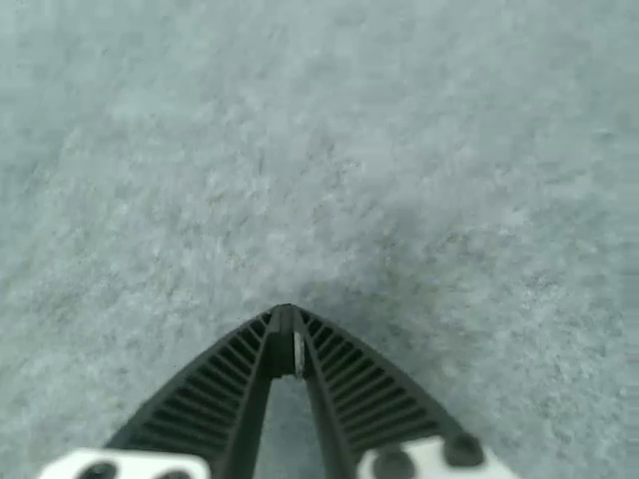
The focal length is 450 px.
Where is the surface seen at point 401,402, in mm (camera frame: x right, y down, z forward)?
(17, 32, 90)

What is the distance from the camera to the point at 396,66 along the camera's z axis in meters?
0.254

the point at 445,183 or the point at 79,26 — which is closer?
the point at 445,183

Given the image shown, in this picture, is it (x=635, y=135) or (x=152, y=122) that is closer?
(x=152, y=122)

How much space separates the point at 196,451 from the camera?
0.264 feet

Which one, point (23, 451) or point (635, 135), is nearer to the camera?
point (23, 451)

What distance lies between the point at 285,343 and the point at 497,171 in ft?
0.513

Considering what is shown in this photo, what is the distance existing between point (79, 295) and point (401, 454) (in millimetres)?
147

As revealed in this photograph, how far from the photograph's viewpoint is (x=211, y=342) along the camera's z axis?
0.171 metres

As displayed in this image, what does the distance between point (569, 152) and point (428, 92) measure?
0.079 meters

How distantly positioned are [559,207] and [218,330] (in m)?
0.168

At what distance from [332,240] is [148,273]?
0.078 meters

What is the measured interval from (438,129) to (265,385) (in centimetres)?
17.2

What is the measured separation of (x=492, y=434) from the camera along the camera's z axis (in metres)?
0.165

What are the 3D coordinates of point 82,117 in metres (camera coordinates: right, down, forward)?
(-0.112, -0.059, 0.215)

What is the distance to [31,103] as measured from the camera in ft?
0.708

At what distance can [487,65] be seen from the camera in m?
0.261

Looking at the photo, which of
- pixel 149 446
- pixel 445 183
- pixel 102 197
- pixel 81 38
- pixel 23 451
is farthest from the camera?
pixel 81 38

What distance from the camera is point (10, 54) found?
0.752 feet

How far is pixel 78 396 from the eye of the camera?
15.8 centimetres

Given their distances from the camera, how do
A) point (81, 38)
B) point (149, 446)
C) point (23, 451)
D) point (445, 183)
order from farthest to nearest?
1. point (81, 38)
2. point (445, 183)
3. point (23, 451)
4. point (149, 446)

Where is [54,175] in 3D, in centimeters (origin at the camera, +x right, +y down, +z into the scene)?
(-11.6, -2.9, 19.8)

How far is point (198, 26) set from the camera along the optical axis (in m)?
0.255
